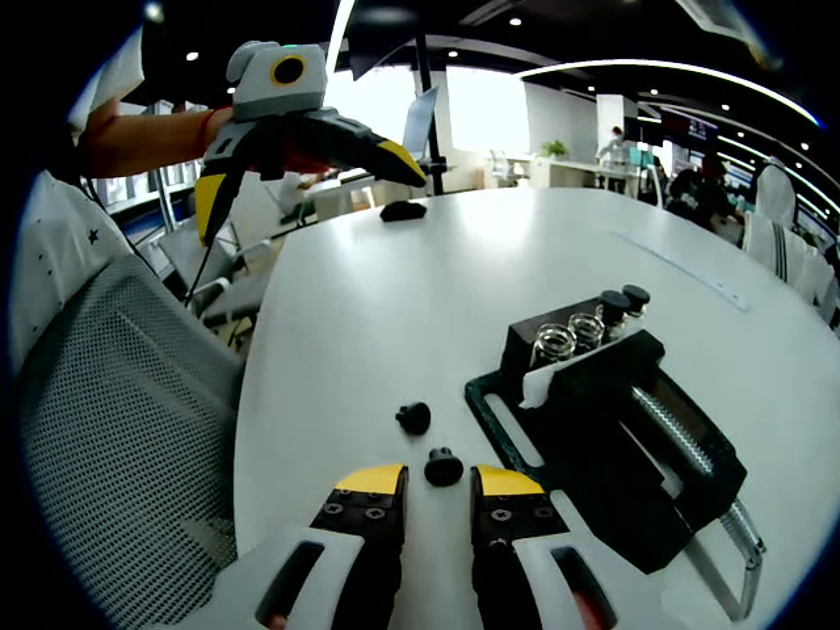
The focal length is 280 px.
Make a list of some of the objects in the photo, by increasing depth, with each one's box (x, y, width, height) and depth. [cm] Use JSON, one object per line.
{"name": "black rubber stopper", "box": [424, 448, 39, 39], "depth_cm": 12.2}
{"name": "black rubber stopper", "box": [600, 290, 30, 37], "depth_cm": 12.3}
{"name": "black rubber stopper", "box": [622, 285, 29, 27], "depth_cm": 12.7}
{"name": "black rubber stopper", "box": [395, 402, 35, 32], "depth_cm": 14.7}
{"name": "black computer mouse", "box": [379, 201, 48, 21], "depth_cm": 52.4}
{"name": "gray mesh chair", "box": [158, 218, 112, 110], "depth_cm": 118.1}
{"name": "green potted plant", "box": [542, 140, 26, 19], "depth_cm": 334.6}
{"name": "gray mesh chair", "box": [490, 150, 36, 38], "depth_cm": 378.5}

